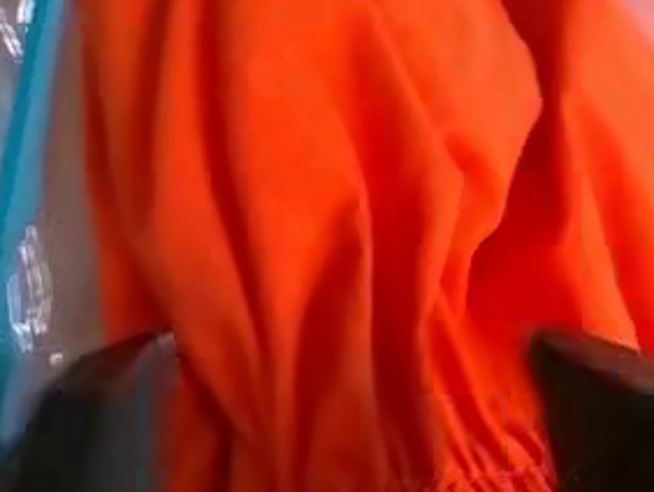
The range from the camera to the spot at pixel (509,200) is 5.6 inches.
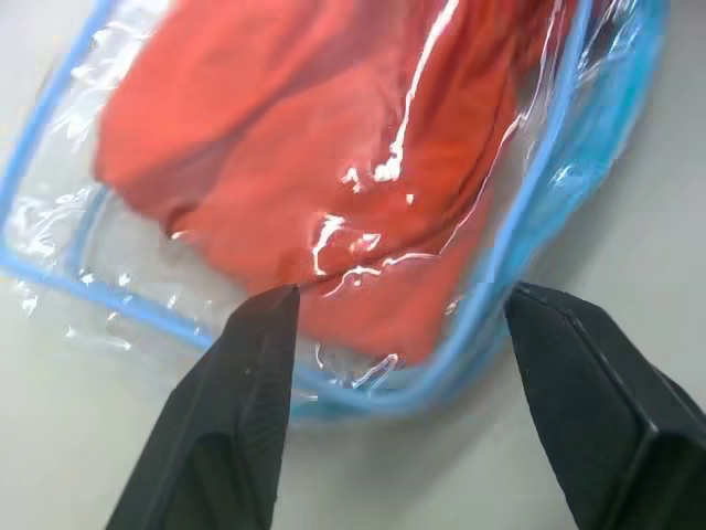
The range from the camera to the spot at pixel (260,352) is 2.7 inches.
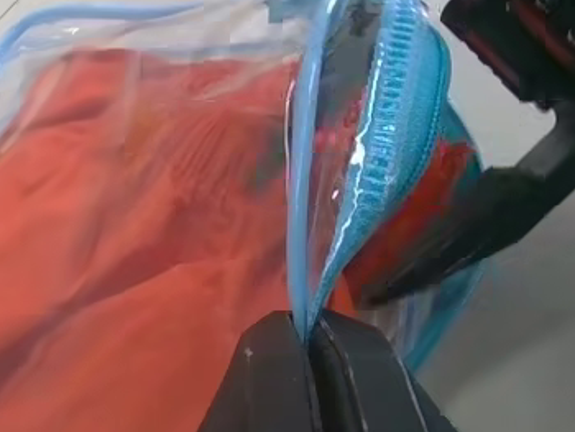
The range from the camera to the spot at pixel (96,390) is 6.4 inches.
